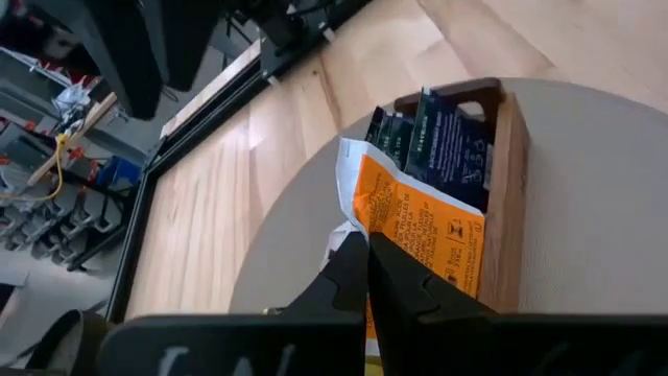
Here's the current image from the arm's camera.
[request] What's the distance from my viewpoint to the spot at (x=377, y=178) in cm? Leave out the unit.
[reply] 11.9
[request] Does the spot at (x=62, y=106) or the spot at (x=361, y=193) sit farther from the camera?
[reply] spot at (x=62, y=106)
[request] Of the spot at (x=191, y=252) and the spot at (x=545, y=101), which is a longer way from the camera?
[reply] spot at (x=191, y=252)
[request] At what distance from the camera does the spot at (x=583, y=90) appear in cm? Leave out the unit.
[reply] 22.5
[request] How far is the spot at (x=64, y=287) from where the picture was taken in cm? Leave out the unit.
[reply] 307.7
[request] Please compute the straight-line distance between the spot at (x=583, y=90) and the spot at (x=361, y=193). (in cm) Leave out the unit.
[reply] 20.5
